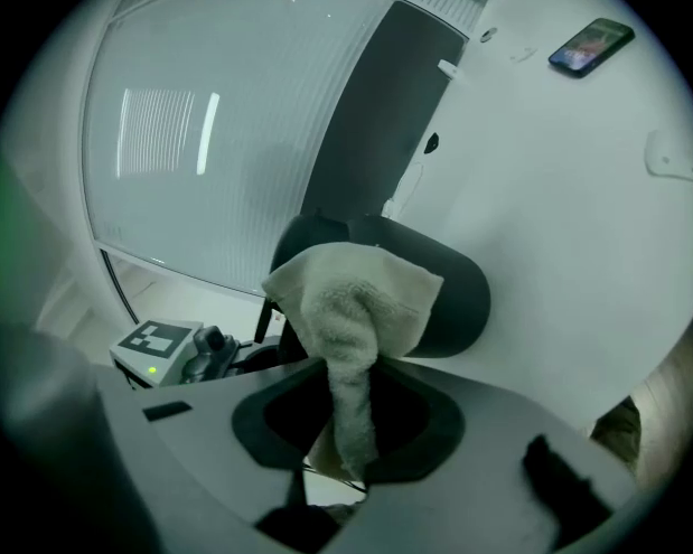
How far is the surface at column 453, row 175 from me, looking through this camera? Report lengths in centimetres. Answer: 24.9
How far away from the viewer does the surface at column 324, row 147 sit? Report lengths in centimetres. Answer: 38.6
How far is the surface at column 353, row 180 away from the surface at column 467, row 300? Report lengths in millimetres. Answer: 440
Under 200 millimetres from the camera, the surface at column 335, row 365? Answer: Yep
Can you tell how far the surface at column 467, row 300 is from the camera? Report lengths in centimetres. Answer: 13.5
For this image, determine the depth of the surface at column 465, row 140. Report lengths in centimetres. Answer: 22.6
